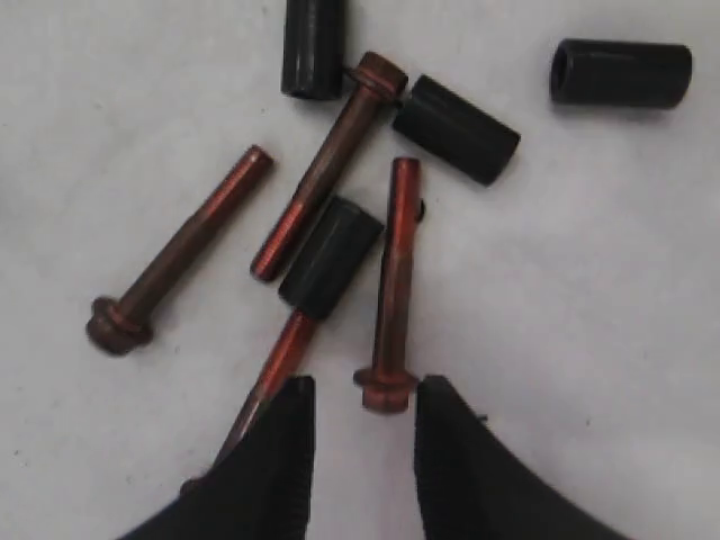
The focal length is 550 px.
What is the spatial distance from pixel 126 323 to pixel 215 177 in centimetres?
5.1

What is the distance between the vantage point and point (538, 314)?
175mm

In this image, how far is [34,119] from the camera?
171 millimetres

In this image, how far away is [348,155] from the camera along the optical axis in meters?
0.162

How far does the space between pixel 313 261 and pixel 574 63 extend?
91 millimetres

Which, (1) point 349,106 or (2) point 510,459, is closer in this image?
(2) point 510,459

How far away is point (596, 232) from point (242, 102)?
116mm

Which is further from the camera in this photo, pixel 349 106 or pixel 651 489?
pixel 651 489

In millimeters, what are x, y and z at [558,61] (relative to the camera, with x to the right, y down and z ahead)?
(55, -53, 159)

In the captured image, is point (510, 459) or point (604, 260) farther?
point (604, 260)

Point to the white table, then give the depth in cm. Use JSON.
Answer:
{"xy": [585, 336], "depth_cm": 17.5}

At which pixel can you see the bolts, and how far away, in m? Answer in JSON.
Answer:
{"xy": [395, 270], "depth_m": 0.165}

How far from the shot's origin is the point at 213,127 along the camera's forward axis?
17.0cm

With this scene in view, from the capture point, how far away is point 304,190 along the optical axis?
16.2cm

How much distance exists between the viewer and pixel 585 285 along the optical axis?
0.569ft

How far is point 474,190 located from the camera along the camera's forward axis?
17.1 centimetres

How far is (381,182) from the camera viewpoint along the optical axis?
0.171m

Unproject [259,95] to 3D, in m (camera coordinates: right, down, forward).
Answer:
(-0.033, -0.046, 0.169)

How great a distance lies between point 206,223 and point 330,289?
42 mm
